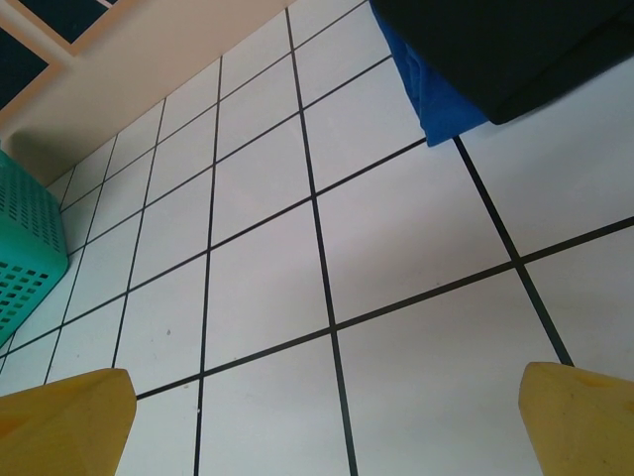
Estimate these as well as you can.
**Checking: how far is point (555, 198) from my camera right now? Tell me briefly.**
Looks like 18 centimeters.

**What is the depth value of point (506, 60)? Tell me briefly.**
Depth: 18 centimeters.

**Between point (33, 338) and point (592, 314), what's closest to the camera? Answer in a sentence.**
Point (592, 314) is the nearer one.

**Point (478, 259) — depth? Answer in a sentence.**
That's 19 centimeters.

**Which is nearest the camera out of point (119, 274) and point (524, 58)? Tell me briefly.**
Going with point (524, 58).

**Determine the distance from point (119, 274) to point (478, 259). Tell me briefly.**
About 32 centimeters, straight-line.

